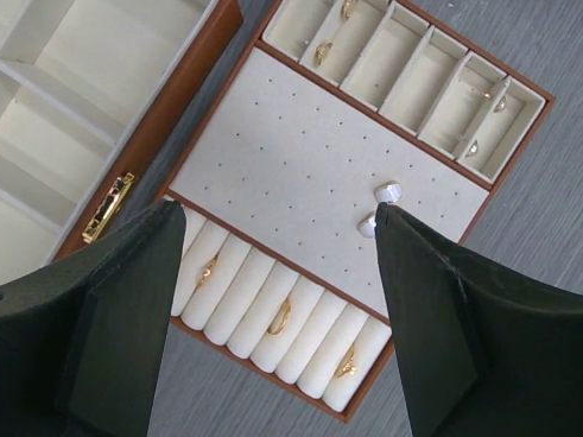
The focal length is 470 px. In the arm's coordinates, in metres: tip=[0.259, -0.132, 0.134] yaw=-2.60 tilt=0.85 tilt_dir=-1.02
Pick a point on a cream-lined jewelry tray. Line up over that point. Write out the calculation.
Cream-lined jewelry tray: at (323, 152)
Where the gripper would land: (280, 184)
Gap right in the picture ~ 0.023 m
Gap up in the picture ~ 0.017 m
Picture right, in the arm's axes = (cos(yaw), sin(yaw)) = (cos(-2.60), sin(-2.60)) = (-0.857, -0.516)
Picture up, in the arm's axes = (-sin(yaw), cos(yaw)) = (0.516, -0.857)
Move = gap right * picture right + gap up * picture up = 0.023 * (-0.857, -0.516) + 0.017 * (0.516, -0.857) = (-0.011, -0.026) m
Goal = tip + move = (0.259, -0.132) + (-0.011, -0.026) = (0.248, -0.158) m
Length of the move = sqrt((-0.011)**2 + (-0.026)**2) = 0.028 m
Lined up before the move (within 0.02 m)? 0.028 >= 0.02, so no
